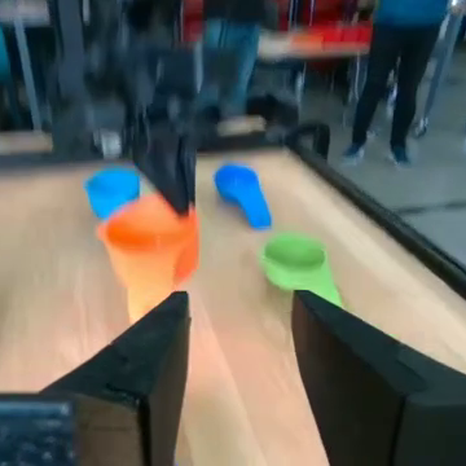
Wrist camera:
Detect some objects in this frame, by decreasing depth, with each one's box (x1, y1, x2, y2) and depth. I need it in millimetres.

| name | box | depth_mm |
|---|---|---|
| blue plastic cup | [215, 164, 272, 229] | 567 |
| green plastic scoop | [260, 233, 343, 307] | 447 |

